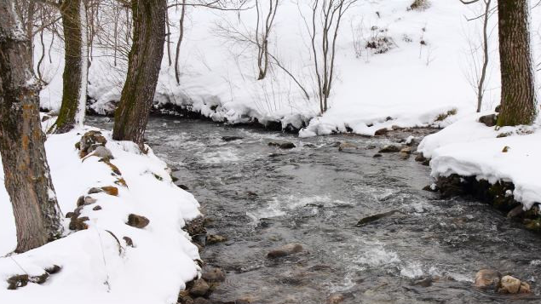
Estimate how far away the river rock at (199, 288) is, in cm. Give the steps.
Endpoints: (188, 290), (211, 290)
Real size: about 27.0 cm
Size in pixels = 211 - 188 = 23 px
Focal length: about 490 px
Distance from the camera = focal length * real size / size in pixels = 490 * 27.0 / 23 = 575.2 cm
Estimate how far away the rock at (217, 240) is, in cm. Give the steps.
Endpoints: (206, 239), (226, 238)
Real size: about 31.6 cm
Size in pixels = sqrt((226 - 206)^2 + (239 - 238)^2) = 20 px
Distance from the camera = focal length * real size / size in pixels = 490 * 31.6 / 20 = 774.2 cm
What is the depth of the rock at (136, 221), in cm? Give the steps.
Endpoints: (127, 218), (148, 224)
Real size: about 28.2 cm
Size in pixels = sqrt((148 - 127)^2 + (224 - 218)^2) = 22 px
Distance from the camera = focal length * real size / size in pixels = 490 * 28.2 / 22 = 628.1 cm
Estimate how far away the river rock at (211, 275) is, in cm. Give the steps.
Endpoints: (201, 274), (225, 274)
Real size: about 29.6 cm
Size in pixels = 225 - 201 = 24 px
Distance from the camera = focal length * real size / size in pixels = 490 * 29.6 / 24 = 604.3 cm
